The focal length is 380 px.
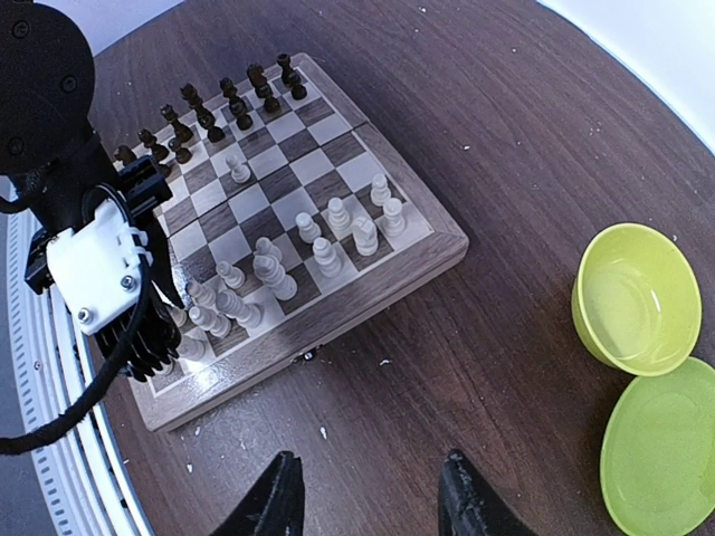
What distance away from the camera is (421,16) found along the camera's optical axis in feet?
1.383

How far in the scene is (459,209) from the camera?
31.0 centimetres

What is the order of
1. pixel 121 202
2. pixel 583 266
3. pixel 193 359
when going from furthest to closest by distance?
pixel 193 359 → pixel 583 266 → pixel 121 202

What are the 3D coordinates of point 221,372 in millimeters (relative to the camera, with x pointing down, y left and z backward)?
(77, 102, -254)

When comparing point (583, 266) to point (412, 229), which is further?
point (412, 229)

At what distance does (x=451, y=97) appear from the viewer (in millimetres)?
359

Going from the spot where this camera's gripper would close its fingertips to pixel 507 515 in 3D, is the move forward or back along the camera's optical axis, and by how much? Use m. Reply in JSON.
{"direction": "back", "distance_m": 0.033}

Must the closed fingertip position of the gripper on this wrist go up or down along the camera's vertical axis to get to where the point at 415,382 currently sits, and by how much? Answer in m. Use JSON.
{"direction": "down", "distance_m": 0.030}

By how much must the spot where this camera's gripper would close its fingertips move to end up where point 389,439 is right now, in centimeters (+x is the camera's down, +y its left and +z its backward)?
(6.9, -1.7, -15.8)

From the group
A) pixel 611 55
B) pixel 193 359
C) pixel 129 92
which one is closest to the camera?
pixel 193 359

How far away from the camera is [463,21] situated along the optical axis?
41.1 centimetres

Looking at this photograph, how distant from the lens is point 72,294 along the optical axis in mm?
134

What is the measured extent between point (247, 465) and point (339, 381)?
98mm

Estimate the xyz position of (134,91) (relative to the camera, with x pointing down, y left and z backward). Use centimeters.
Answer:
(-24.9, 32.7, -43.5)

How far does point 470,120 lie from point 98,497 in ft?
1.672

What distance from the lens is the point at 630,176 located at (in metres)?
0.306

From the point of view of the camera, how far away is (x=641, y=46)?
0.340m

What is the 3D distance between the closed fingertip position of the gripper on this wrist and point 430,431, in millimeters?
175

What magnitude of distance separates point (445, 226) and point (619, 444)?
0.219 m

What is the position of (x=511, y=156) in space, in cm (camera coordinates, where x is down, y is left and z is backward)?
(-10.1, -13.7, -32.5)

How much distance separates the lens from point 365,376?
0.269 metres

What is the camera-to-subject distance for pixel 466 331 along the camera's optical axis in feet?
0.895

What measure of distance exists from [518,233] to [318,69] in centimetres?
25.8

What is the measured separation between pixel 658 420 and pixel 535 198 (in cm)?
21.9

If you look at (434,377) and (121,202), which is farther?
(434,377)

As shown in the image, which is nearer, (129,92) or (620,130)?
(620,130)

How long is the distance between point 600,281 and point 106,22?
0.873 m
